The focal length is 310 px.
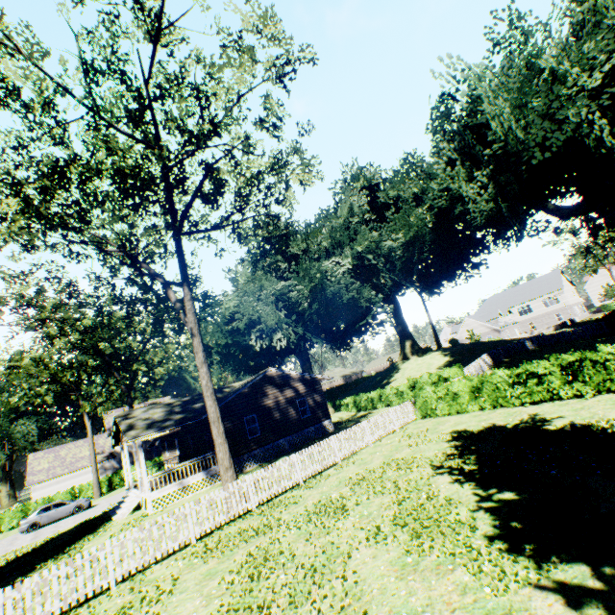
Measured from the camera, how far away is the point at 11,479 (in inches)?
2798

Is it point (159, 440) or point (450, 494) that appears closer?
point (450, 494)

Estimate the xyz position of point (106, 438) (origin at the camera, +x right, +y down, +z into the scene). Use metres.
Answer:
(-34.25, 22.31, 52.31)

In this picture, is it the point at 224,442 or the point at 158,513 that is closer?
the point at 224,442

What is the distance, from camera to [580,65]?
49.3 feet

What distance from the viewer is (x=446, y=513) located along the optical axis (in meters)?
7.75

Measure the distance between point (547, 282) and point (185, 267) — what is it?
76.7m

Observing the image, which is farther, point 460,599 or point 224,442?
point 224,442

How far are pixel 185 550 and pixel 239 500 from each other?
2.39 metres

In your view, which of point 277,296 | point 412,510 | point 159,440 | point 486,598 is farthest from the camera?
point 159,440

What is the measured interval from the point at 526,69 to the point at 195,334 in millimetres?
31649

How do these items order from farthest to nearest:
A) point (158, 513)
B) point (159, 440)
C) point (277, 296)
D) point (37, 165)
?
1. point (159, 440)
2. point (277, 296)
3. point (158, 513)
4. point (37, 165)

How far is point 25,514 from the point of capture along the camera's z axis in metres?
31.8

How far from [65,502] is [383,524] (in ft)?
106

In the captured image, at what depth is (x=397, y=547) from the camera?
278 inches

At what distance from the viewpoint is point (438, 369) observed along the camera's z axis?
3597 cm

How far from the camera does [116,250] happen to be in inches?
725

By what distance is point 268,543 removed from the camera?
936 cm

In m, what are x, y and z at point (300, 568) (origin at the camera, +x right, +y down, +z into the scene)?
(-0.18, 6.35, 7.49)

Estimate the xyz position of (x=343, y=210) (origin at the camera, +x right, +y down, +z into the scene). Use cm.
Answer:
(444, -1190, 3791)

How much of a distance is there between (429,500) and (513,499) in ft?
7.15

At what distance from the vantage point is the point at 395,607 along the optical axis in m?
5.33

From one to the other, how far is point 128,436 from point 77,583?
8.53m
